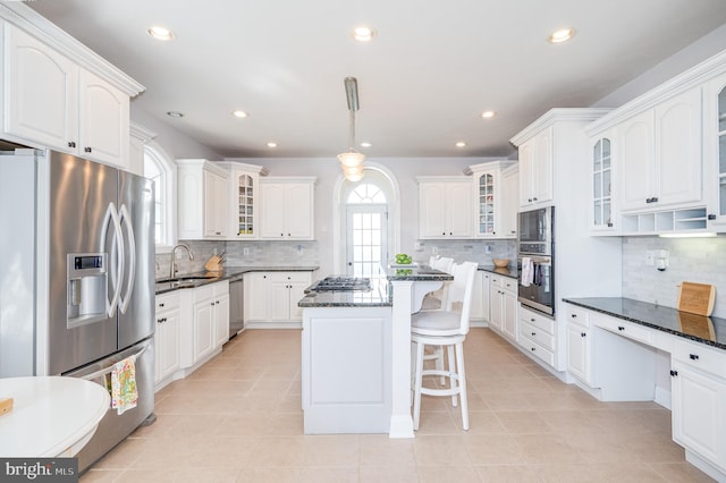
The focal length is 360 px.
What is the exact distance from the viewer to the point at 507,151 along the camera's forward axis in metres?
5.81

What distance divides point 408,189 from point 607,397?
405 centimetres

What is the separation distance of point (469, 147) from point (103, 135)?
4.67 m

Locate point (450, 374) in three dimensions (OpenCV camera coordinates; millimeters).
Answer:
(655, 993, 2688)

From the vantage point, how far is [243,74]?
3.09 metres

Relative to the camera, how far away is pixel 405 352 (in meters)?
2.46

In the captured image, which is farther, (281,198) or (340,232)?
(340,232)

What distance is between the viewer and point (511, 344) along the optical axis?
4637 mm

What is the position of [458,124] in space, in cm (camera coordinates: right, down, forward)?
(117, -143, 440)

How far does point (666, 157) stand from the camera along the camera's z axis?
7.94 ft

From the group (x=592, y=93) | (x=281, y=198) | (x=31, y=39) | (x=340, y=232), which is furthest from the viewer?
(x=340, y=232)

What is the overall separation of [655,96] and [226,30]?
297 centimetres

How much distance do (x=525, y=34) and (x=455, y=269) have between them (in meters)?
1.76

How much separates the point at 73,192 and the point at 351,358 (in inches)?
74.2

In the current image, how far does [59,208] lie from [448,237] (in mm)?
4935

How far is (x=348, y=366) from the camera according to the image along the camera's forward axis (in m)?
2.46

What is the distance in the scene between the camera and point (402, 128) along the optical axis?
455cm

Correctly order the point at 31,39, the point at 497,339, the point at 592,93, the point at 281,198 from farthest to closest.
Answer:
the point at 281,198
the point at 497,339
the point at 592,93
the point at 31,39

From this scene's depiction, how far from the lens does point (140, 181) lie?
8.02 feet

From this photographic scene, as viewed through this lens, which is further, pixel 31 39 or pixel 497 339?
pixel 497 339

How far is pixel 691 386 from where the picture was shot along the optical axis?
6.49 feet

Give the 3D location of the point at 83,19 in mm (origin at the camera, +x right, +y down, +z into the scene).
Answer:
(-1812, -1437, 2336)
